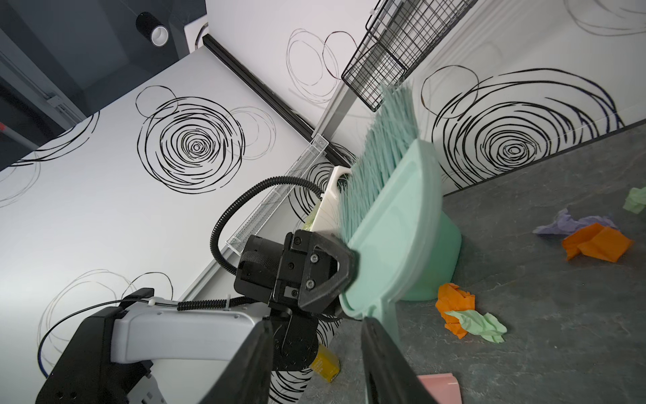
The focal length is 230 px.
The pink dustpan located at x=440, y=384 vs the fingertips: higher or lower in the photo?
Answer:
The pink dustpan located at x=440, y=384 is lower in the photo.
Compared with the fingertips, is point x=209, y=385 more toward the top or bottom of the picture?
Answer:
Point x=209, y=385 is nearer the bottom of the picture than the fingertips.
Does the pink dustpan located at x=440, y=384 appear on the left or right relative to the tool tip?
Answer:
Right, that's it.
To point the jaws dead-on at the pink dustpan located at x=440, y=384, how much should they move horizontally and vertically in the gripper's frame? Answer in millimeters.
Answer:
The gripper should go 180 millimeters right and 272 millimeters down.
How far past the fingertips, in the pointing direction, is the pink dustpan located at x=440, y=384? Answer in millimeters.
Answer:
112 millimeters or so.
